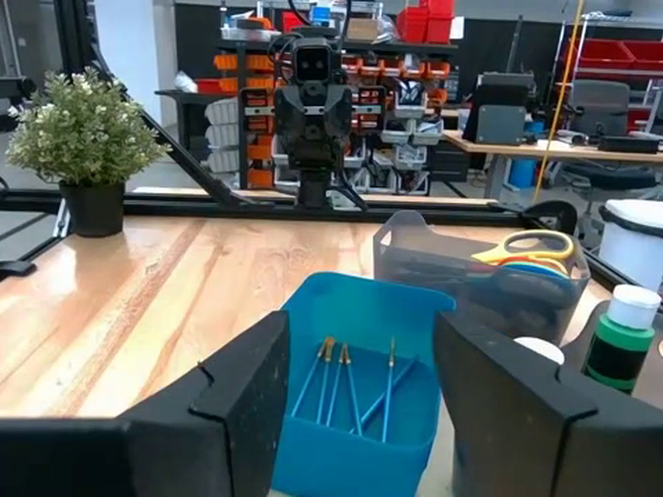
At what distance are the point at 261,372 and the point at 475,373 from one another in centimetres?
4.0

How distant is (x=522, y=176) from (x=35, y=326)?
4.18 metres

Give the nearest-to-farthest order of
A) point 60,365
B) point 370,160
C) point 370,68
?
point 60,365, point 370,68, point 370,160

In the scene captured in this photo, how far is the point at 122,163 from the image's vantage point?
578 mm

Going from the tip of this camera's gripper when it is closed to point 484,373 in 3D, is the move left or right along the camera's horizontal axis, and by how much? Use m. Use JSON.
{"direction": "right", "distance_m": 0.020}

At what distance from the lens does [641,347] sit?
0.31m

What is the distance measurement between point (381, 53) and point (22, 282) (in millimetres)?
2066

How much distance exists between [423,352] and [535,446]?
340 millimetres

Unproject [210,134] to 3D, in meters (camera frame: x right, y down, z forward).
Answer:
(-0.749, -0.704, 2.727)

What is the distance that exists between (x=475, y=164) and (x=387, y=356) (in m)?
4.54

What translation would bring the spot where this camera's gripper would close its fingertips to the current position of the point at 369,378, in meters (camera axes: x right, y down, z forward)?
(0.025, 0.091, 0.265)

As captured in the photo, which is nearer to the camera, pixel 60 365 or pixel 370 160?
pixel 60 365

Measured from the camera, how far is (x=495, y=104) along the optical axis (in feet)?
7.22

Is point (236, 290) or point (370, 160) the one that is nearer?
point (236, 290)

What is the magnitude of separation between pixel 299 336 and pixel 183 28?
16.748 feet

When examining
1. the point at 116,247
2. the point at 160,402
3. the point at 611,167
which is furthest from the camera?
the point at 611,167

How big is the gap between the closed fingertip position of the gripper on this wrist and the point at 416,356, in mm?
307

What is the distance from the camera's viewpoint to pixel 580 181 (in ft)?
10.34

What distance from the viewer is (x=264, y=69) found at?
8.370 ft

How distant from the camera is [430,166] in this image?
2369mm

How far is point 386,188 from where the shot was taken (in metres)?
2.44

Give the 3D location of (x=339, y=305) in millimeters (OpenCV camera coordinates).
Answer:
(7, 55, 428)

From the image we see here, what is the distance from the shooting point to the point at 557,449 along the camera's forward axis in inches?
2.38

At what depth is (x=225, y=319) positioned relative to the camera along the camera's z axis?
447 millimetres

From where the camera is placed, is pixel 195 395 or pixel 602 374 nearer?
pixel 195 395

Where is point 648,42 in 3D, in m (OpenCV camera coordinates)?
(3.146, -2.053, 4.492)

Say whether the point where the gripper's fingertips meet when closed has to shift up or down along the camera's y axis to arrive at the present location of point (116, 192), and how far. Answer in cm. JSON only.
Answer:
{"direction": "up", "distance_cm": 9.8}
